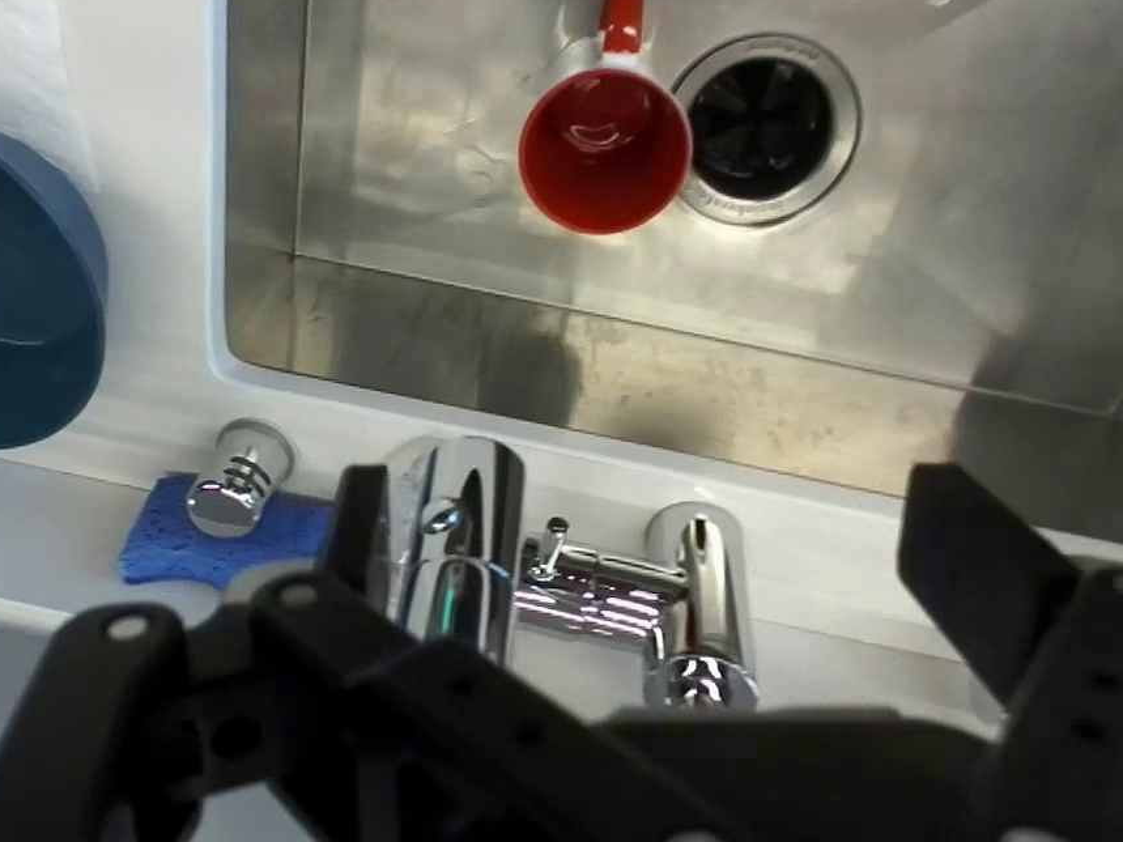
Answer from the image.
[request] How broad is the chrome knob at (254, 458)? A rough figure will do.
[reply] 0.03 m
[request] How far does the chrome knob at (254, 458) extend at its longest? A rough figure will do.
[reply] 0.07 m
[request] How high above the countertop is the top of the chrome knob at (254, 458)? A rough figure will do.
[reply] 0.06 m
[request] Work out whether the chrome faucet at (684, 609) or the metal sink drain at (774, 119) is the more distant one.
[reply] The metal sink drain
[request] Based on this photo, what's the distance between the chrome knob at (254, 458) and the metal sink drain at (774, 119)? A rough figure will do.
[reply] 0.37 m
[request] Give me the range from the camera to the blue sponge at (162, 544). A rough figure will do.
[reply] 0.51 m
